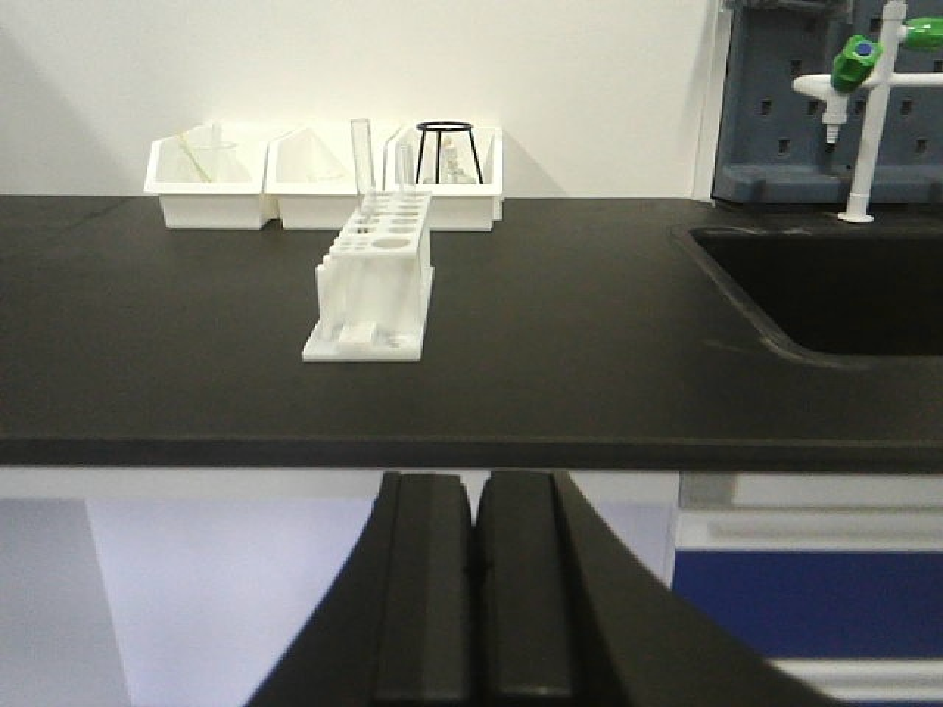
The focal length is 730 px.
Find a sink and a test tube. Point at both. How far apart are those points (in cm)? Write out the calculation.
Sink: pixel (825, 295), depth ≈ 99.3 cm
Test tube: pixel (360, 153), depth ≈ 66.2 cm
Difference across the image ≈ 59.0 cm
Depth difference = 99.3 − 66.2 = 33.1 cm
Total distance = √(difference across the image² + depth difference²) = √(59.0² + 33.1²) = 67.7 cm
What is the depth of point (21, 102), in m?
1.15
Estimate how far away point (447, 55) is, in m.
1.11
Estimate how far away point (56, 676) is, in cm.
89.7
